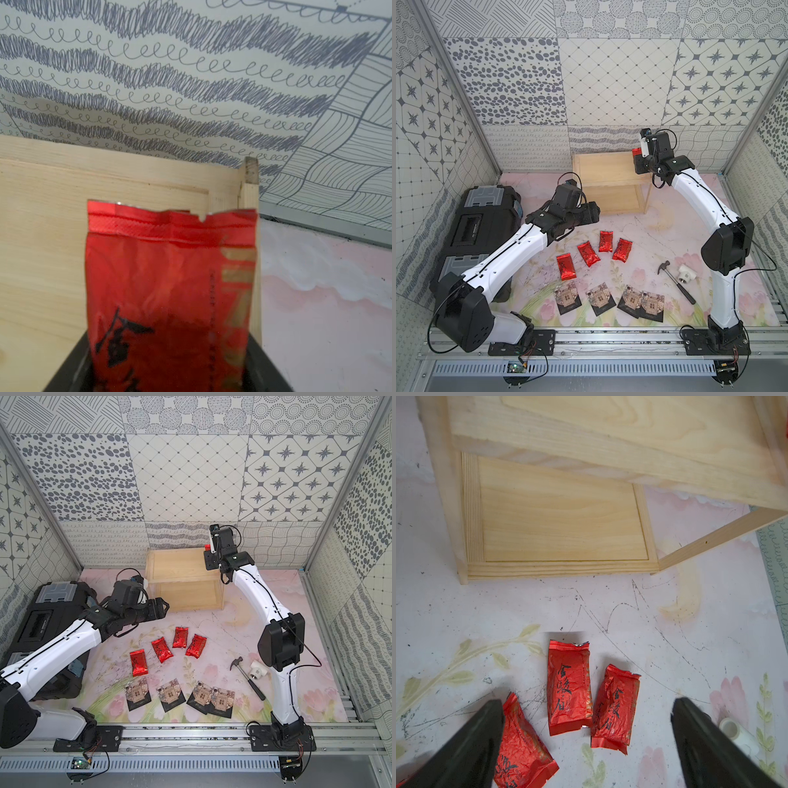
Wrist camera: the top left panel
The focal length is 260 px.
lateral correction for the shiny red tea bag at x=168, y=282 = 0.1 cm right
